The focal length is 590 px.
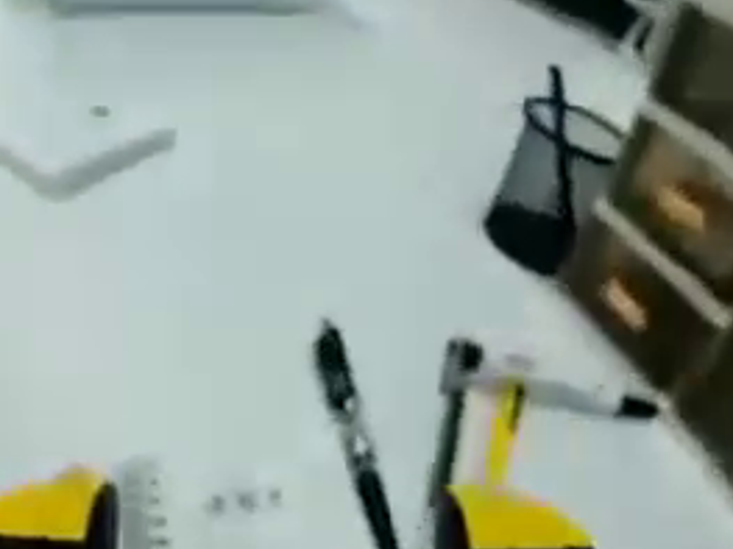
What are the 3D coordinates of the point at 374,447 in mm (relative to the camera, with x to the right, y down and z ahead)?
(5, 77, 257)

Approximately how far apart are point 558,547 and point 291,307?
0.236 meters

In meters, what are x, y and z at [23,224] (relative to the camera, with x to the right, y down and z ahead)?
(-0.198, -0.026, 0.301)

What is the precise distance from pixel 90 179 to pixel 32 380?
163 mm

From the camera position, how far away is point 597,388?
0.323 m

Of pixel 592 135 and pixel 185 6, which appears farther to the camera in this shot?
pixel 185 6

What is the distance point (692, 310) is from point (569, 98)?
0.526 m

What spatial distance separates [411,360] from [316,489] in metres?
0.101

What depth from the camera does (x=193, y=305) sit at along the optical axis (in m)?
0.295

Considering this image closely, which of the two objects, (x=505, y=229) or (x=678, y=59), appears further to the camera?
(x=505, y=229)

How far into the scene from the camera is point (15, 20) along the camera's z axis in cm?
53.0

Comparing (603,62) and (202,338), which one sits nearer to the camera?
(202,338)

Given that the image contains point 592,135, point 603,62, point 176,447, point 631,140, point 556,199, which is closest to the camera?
point 176,447

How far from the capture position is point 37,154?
33.7 centimetres

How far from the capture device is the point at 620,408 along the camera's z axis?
30.9 centimetres

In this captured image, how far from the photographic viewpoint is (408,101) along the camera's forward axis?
22.70 inches

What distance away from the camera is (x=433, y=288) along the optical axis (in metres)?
0.357

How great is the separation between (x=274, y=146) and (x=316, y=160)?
3.4 cm

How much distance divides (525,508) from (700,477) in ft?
0.838

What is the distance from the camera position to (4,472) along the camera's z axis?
0.194 meters

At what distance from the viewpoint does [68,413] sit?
22.5 centimetres

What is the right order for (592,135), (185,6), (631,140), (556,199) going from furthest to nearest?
1. (185,6)
2. (592,135)
3. (556,199)
4. (631,140)

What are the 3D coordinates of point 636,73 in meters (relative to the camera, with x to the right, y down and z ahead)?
(0.538, -0.371, 1.019)
